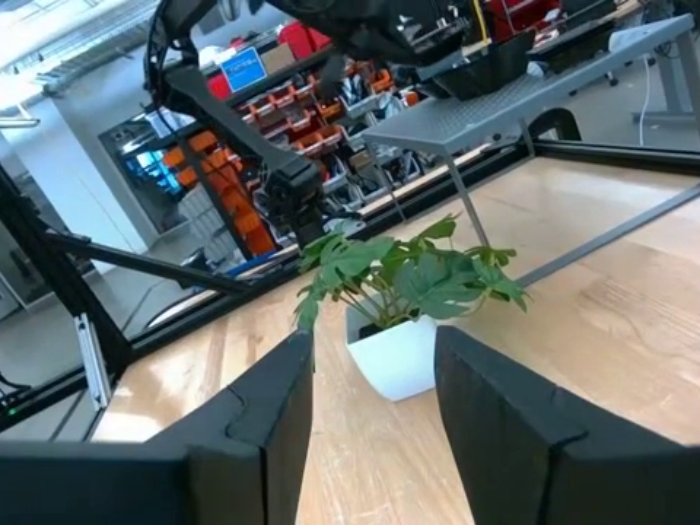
What distance separates point (597, 110) from the camera?
[A] 3.32 m [B] 1.54 m
[A]
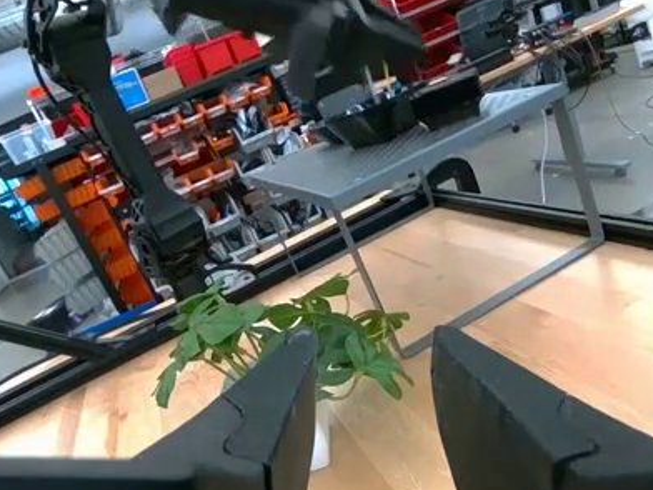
What distance separates point (560, 179) from the camera?
[A] 5.22 m [B] 2.87 m [C] 9.52 m [D] 1.57 m
[B]
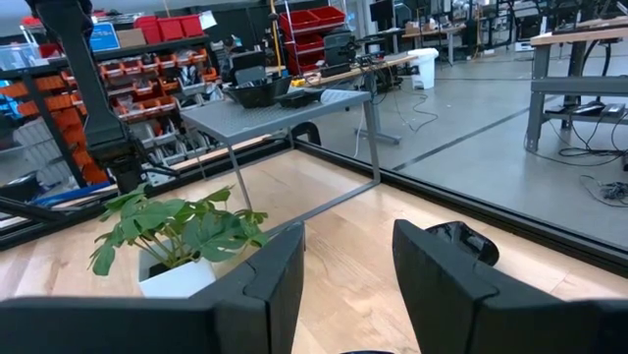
What distance separates point (153, 46) from the camera?
[A] 1.90 m [B] 0.59 m [C] 1.06 m [D] 3.41 m
[A]
